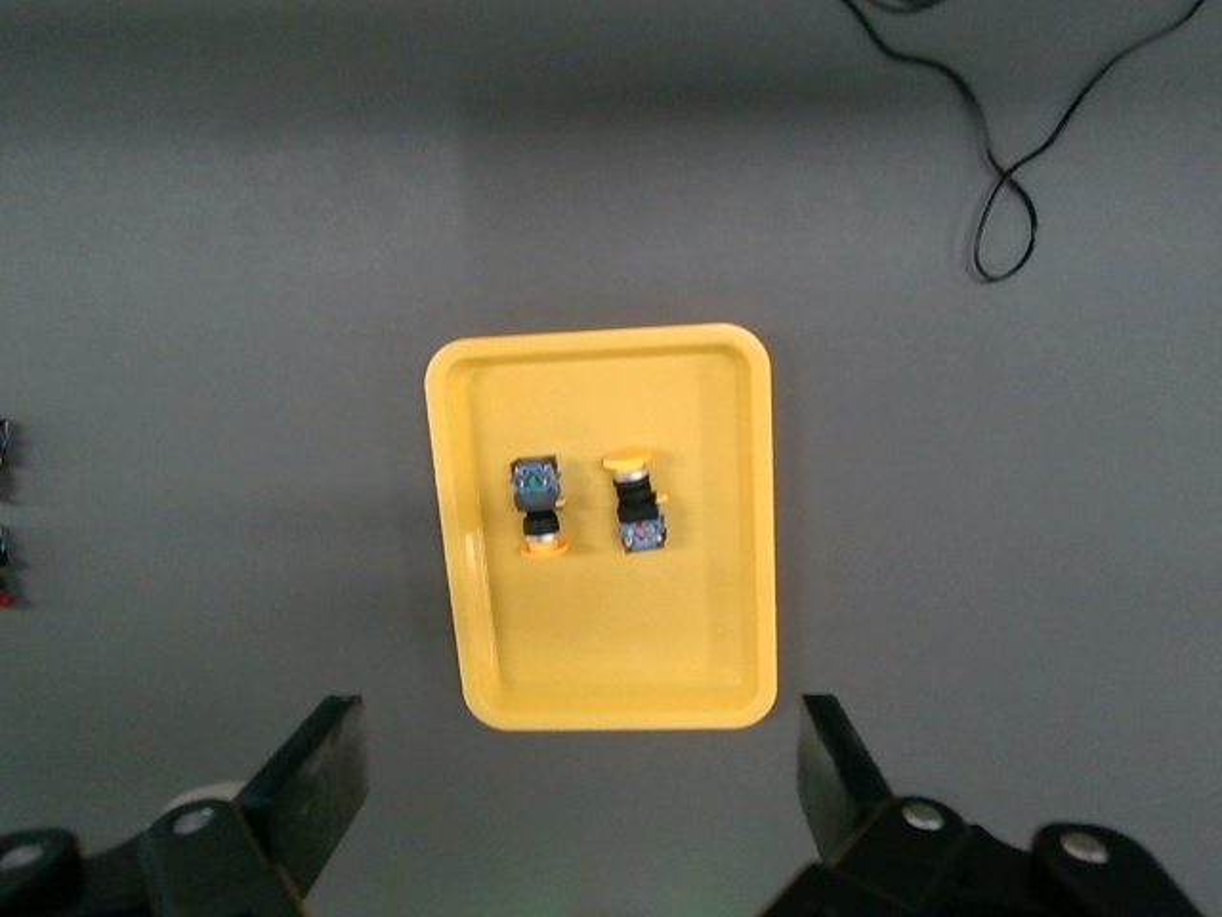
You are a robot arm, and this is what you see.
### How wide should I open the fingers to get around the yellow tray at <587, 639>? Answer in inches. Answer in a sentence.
The width of the yellow tray at <587, 639> is 10.5 in.

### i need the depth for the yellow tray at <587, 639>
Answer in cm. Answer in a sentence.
From the viewpoint of this photo, the yellow tray at <587, 639> is 64.4 cm away.

